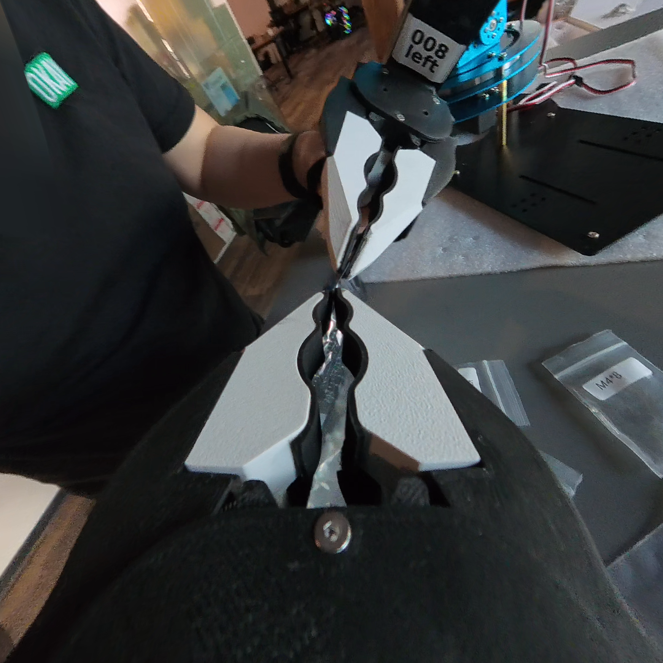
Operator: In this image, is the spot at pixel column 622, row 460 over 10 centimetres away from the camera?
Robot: yes
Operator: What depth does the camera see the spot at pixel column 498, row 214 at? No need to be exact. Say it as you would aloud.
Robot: twenty-four centimetres
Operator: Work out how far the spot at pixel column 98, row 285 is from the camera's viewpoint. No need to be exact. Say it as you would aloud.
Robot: twenty-five centimetres
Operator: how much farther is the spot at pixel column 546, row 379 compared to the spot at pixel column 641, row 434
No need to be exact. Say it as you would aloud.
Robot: three centimetres
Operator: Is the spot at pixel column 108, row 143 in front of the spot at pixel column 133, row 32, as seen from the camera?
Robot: yes
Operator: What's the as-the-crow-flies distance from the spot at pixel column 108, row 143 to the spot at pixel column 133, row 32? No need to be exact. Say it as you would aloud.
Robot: three hundred four centimetres
